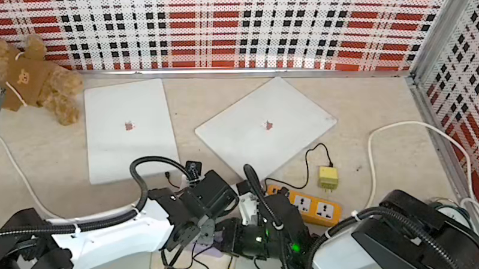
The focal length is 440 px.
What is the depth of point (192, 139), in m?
1.10
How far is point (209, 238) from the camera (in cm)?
79.8
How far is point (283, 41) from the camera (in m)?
1.23
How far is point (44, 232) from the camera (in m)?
0.48
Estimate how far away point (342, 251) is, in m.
0.62
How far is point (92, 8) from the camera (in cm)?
111.8
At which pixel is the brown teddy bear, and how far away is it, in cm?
(26, 76), 111.5 cm
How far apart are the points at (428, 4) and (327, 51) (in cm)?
27.3
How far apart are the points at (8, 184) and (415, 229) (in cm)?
85.2
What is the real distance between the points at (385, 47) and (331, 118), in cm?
28.6
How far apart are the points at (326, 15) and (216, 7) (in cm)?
29.1
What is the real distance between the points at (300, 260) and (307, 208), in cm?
23.3
